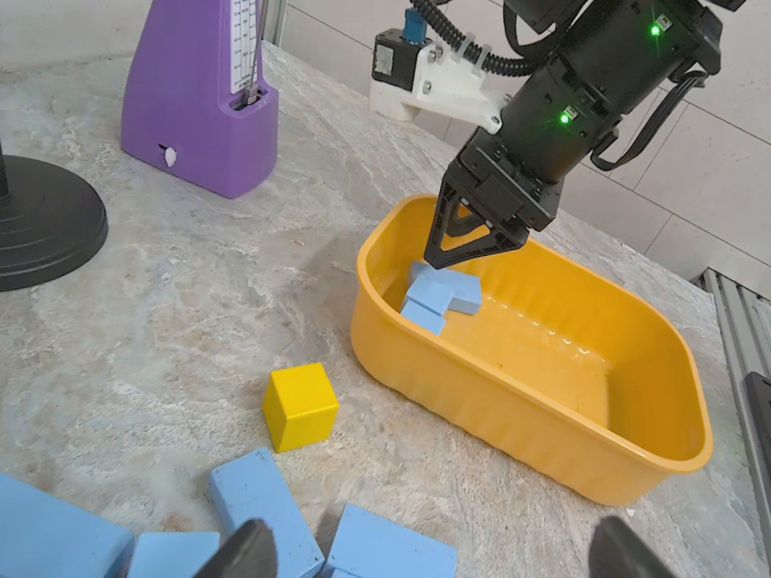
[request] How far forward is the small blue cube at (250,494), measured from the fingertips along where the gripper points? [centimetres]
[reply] about 8.6 cm
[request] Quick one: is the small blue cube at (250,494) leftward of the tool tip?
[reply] yep
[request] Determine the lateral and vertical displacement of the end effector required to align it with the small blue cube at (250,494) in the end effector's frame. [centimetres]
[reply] left: 8.3 cm / down: 9.9 cm
